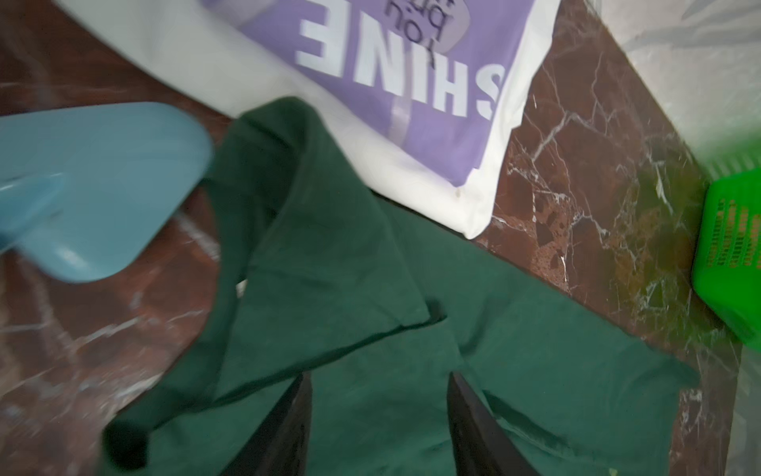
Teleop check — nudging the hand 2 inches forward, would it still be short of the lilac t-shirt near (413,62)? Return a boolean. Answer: True
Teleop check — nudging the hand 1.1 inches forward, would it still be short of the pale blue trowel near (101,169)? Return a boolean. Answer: True
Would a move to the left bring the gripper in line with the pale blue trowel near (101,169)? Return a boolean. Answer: True
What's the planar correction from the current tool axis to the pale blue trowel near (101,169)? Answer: Left 4.8 inches and up 2.3 inches
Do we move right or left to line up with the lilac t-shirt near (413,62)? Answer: right
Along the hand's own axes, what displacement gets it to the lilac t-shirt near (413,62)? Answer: Right 0.9 inches, up 4.1 inches and forward 4.7 inches
